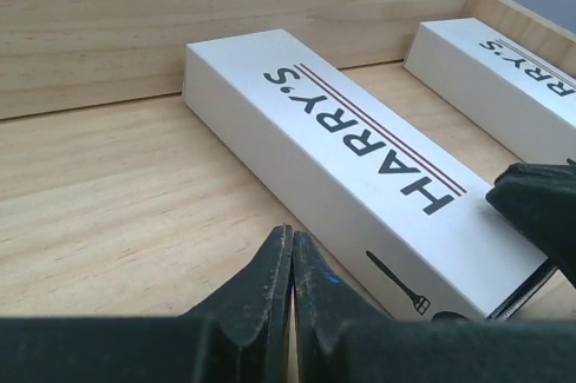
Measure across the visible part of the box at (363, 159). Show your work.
True size ≈ 6.0 cm
Edge pixels: (301, 220), (403, 121)
Size in the image = √((403 − 301)² + (220 − 121)²) = 142 px
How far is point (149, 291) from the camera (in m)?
0.15
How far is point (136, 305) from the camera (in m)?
0.14
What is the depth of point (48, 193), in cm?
17.0
